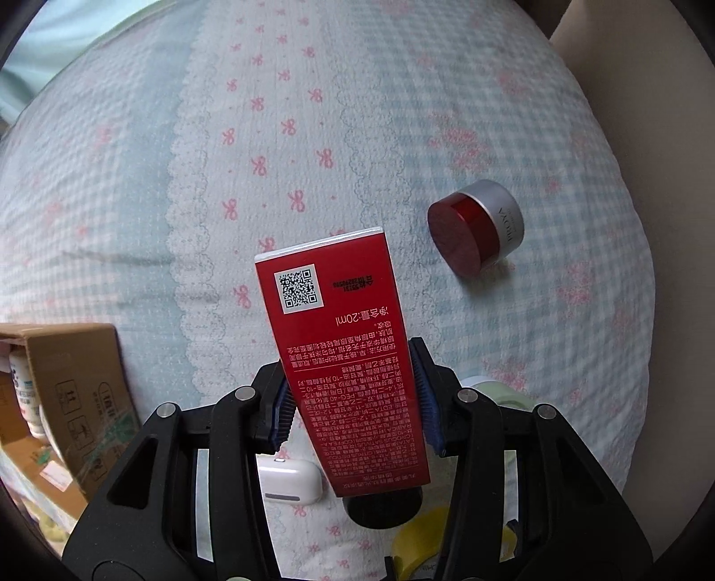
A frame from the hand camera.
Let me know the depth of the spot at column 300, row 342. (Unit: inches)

3 in

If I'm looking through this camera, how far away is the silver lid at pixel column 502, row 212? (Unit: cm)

14 cm

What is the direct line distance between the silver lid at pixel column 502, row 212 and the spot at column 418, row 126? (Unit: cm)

10 cm

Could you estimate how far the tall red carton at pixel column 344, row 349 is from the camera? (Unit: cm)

8 cm

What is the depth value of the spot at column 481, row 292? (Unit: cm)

18 cm

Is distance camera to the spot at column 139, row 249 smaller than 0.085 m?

No

